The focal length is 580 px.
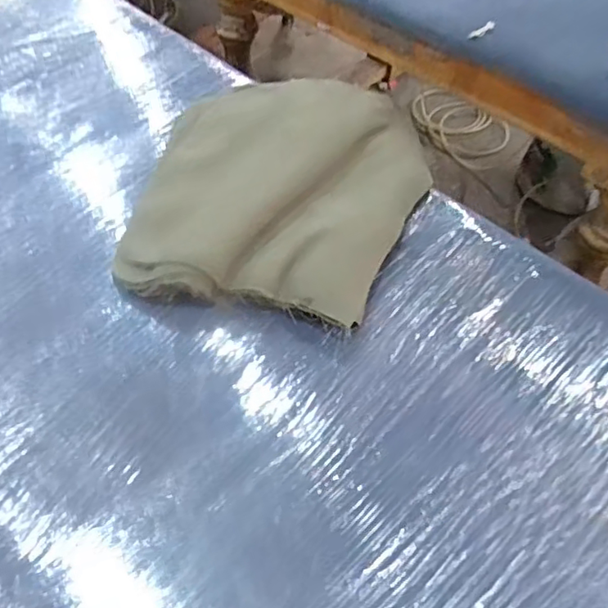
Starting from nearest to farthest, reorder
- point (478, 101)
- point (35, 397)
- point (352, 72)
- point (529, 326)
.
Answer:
point (35, 397), point (529, 326), point (478, 101), point (352, 72)

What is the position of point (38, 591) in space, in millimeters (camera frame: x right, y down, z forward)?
(-301, 326, 598)

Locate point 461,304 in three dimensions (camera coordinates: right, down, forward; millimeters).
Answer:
(223, 5, 885)

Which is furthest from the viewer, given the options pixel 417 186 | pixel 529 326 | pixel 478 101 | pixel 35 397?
pixel 478 101

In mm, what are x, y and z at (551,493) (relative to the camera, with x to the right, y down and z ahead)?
(287, 226, 716)

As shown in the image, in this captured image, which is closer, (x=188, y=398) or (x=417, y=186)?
(x=188, y=398)

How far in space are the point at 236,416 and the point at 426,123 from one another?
66.41 inches

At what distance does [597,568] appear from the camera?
67.2cm

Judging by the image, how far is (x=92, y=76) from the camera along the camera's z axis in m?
1.14

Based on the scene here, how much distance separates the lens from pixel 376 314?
0.85 meters

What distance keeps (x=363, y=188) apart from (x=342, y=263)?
142mm

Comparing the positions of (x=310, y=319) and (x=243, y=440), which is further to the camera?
(x=310, y=319)

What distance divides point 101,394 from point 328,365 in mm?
309

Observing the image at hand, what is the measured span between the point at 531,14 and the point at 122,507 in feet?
3.21

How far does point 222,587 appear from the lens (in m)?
0.62

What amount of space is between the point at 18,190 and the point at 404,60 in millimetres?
771

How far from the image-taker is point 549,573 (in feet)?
2.18

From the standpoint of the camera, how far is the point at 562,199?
185.1 centimetres

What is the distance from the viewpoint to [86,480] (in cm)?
67.4

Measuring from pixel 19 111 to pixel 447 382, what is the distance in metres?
0.91

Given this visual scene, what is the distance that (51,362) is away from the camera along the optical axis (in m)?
0.77

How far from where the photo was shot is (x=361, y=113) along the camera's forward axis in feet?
3.34

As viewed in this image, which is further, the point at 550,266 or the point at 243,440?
the point at 550,266
